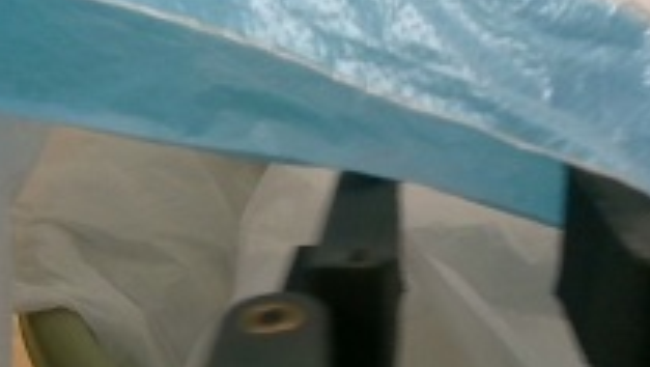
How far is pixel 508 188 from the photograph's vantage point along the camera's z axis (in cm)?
9.6

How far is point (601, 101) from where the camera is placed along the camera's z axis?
9.4 centimetres

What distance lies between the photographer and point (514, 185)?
96mm

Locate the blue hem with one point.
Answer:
[390, 91]

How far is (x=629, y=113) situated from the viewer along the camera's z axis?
0.308 ft

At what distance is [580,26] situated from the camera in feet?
0.313
